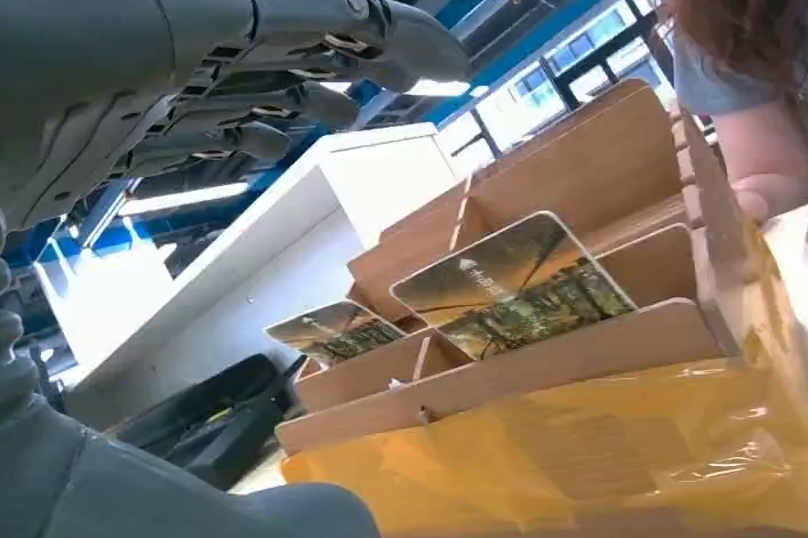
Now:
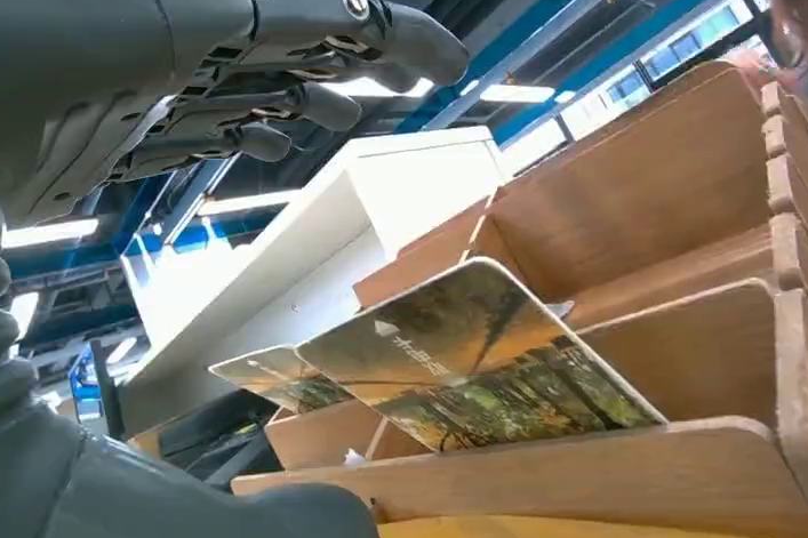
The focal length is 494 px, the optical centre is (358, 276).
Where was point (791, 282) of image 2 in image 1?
[698, 224]
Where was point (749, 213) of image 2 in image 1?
[661, 188]
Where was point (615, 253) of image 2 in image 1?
[568, 223]
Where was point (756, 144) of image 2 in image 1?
[667, 140]
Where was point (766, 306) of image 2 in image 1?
[686, 238]
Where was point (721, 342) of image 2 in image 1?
[661, 264]
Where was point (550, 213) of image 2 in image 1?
[518, 194]
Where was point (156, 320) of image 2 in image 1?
[78, 328]
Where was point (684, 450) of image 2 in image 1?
[649, 321]
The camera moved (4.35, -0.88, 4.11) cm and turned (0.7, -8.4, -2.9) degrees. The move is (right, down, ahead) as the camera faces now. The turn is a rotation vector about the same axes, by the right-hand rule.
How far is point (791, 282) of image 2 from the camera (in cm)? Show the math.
In image 1: (698, 224)
Lens distortion: small
With the camera's turn undone = (698, 224) rotated by (-0.7, 8.4, 2.9) degrees = (820, 245)
Parallax in y = 245 - 282 = -37 px
Pixels from centre = 245 - 276 = -31 px
Depth = (focal length × move down - pixels from centre × move ahead) / parallax = (494 × (-0.88) - (-31) × 4.11) / (-37) = (-434.72 - (-127.41)) / (-37) = -307.31 / (-37) = 8.3 cm
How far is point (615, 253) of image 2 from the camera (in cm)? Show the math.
In image 1: (568, 223)
Lens distortion: small
With the camera's turn undone = (568, 223) rotated by (-0.7, 8.4, 2.9) degrees = (662, 239)
Parallax in x = 662 - 615 = 47 px
Pixels from centre = 662 - 358 = 304 px
Depth = (focal length × move right - pixels from centre × move ahead) / parallax = (494 × 4.35 - 304 × 4.11) / 47 = (2148.9 - 1249.44) / 47 = 899.46 / 47 = 19.1 cm
